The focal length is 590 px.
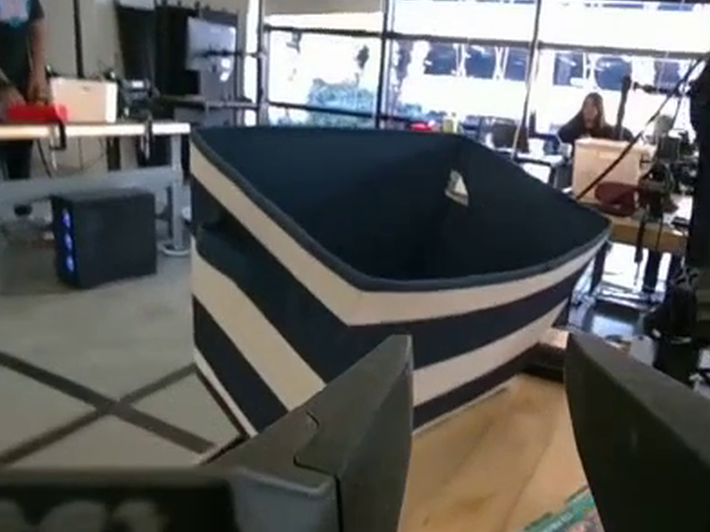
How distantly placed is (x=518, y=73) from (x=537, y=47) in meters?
0.24

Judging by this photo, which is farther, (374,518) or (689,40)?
(689,40)

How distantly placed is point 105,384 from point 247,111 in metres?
3.37

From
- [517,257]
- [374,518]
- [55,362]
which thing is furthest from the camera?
[55,362]

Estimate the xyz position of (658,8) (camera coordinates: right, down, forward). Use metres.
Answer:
(2.326, -1.992, 4.174)

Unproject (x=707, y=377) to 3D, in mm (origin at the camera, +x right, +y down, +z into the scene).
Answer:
(463, 148, 713)

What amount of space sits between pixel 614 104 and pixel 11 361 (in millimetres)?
3963

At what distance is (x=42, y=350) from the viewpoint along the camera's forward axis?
275.9cm

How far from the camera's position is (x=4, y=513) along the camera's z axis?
0.126 ft

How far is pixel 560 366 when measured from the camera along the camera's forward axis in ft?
2.55

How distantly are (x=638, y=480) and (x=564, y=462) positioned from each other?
1.914 ft

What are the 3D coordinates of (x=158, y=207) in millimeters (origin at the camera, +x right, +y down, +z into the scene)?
(-1247, -383, 4012)

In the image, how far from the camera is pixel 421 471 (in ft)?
1.90

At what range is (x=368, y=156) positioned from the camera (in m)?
0.66

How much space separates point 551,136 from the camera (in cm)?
438.7

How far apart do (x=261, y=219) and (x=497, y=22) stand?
494.1cm

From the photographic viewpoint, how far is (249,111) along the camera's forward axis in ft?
17.39

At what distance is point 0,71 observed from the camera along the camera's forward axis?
361.3 cm

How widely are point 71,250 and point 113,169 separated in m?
0.77

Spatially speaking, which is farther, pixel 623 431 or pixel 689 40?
pixel 689 40

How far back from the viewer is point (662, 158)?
1.97 m

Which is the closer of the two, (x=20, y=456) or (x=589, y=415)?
(x=589, y=415)

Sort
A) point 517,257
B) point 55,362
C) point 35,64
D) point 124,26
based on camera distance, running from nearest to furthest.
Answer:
point 517,257 → point 55,362 → point 35,64 → point 124,26
